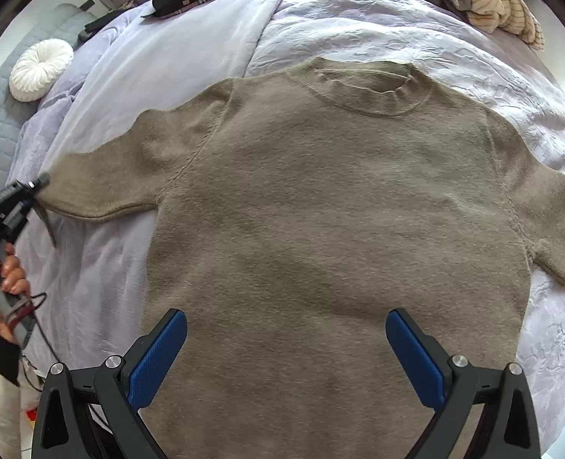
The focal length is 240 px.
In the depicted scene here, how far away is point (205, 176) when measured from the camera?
222mm

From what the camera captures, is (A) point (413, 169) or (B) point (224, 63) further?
(B) point (224, 63)

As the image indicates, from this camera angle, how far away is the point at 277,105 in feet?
0.744

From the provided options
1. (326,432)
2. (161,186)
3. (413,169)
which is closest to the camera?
(326,432)

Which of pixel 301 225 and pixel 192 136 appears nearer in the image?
pixel 301 225

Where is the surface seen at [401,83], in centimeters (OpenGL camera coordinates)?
(13.2, 16.8, -20.5)

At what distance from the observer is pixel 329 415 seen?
0.141 metres

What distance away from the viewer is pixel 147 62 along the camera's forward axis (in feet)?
1.042

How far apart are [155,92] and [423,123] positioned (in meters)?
0.367

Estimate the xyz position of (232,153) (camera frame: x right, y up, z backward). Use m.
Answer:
(-0.049, 0.075, -0.221)

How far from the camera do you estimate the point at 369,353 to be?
0.152m

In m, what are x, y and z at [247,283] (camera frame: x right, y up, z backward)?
(-0.029, -0.044, -0.189)

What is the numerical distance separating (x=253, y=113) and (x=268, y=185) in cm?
9.1

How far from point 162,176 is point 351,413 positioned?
0.293 m

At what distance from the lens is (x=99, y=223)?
0.244 metres

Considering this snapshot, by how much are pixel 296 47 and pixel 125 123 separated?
0.273 metres

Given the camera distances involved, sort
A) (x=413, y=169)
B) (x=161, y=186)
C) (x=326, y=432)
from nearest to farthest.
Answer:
(x=326, y=432) < (x=413, y=169) < (x=161, y=186)

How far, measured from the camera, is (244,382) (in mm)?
168

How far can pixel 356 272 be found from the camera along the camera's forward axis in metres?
0.174

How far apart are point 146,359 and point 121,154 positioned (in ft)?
0.991

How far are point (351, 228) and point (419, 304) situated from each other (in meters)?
0.083

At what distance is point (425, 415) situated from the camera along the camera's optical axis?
0.123m

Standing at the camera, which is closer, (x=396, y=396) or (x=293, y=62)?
(x=396, y=396)
